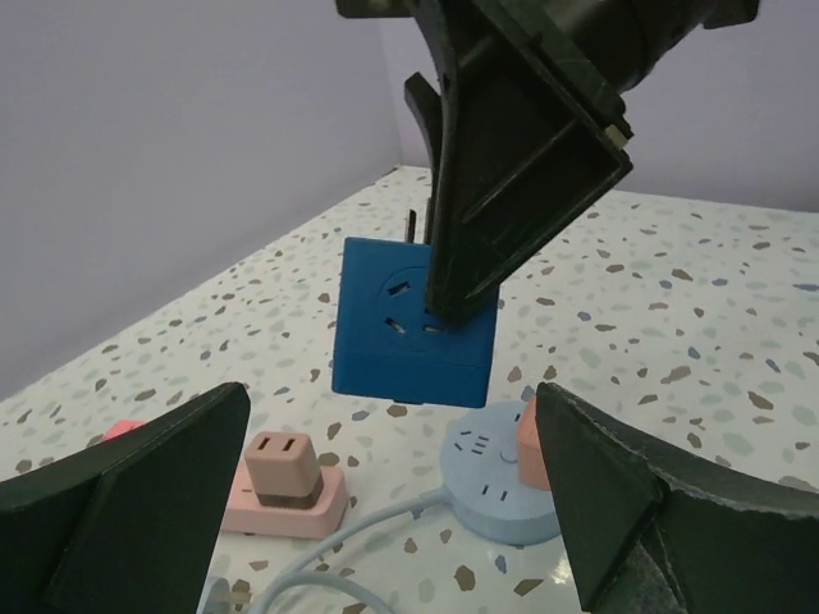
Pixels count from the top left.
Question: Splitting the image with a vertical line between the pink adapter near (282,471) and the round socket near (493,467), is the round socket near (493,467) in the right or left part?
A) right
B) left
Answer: A

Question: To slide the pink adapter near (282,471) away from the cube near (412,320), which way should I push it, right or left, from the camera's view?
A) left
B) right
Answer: A

